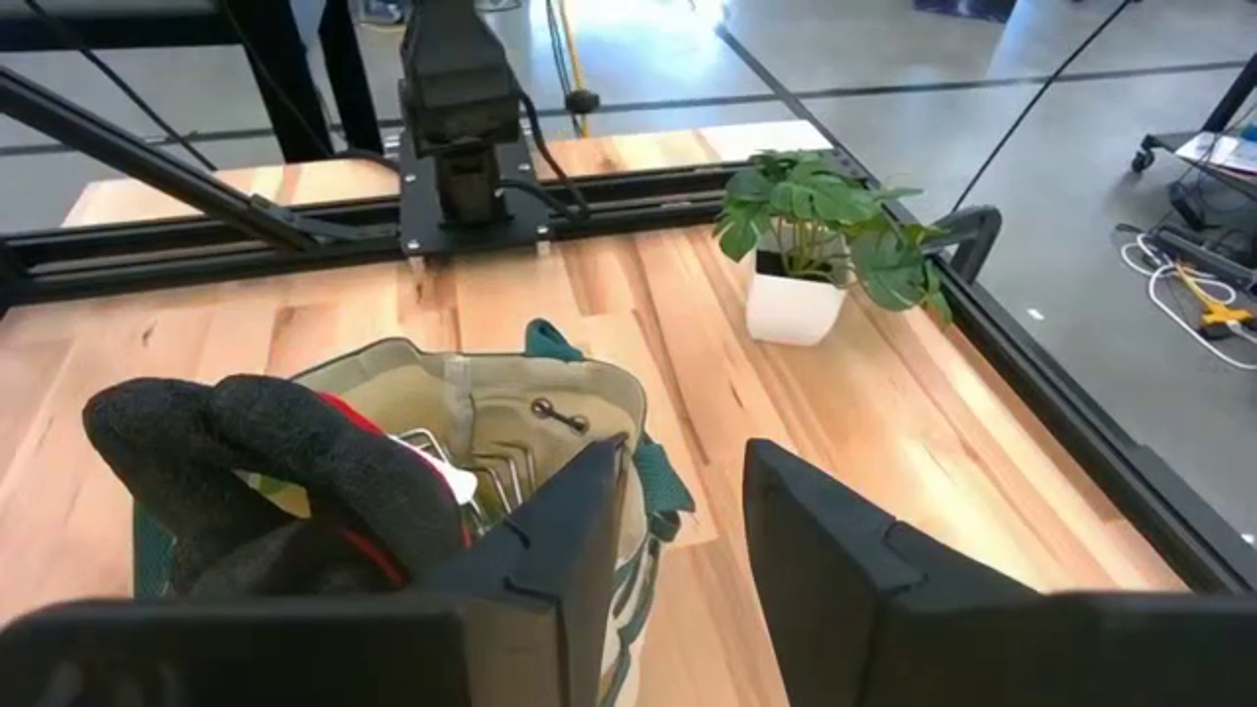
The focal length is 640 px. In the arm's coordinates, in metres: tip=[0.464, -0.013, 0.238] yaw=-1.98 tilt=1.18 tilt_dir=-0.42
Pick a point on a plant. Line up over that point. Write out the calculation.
Plant: pixel (796, 205)
Where the gripper would land: below the image
Error right in the image ≈ 0.098 m
Error up in the image ≈ 0.281 m
Image right, in the arm's axes = (cos(yaw), sin(yaw)) = (cos(-1.98), sin(-1.98)) = (-0.398, -0.917)
Image up, in the arm's axes = (-sin(yaw), cos(yaw)) = (0.917, -0.398)
Move = error right · image right + error up · image up = 0.098 · (-0.398, -0.917) + 0.281 · (0.917, -0.398) = (0.219, -0.202) m
Goal = tip + move = (0.464, -0.013) + (0.219, -0.202) = (0.683, -0.215) m
Distance to move = √(0.219² + (-0.202)²) = 0.298 m
Lined up before the move (within 0.02 m)? 0.298 ≥ 0.02, so no
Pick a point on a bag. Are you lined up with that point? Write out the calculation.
Bag: pixel (507, 405)
Where the gripper would land: below the image
Error right in the image ≈ -0.060 m
Error up in the image ≈ 0.128 m
Image right, in the arm's axes = (cos(yaw), sin(yaw)) = (cos(-1.98), sin(-1.98)) = (-0.398, -0.917)
Image up, in the arm's axes = (-sin(yaw), cos(yaw)) = (0.917, -0.398)
Move = error right · image right + error up · image up = -0.060 · (-0.398, -0.917) + 0.128 · (0.917, -0.398) = (0.141, 0.004) m
Goal = tip + move = (0.464, -0.013) + (0.141, 0.004) = (0.605, -0.009) m
Distance to move = √(0.141² + 0.004²) = 0.141 m
Lined up (within 0.02 m)? 0.141 ≥ 0.02, so no
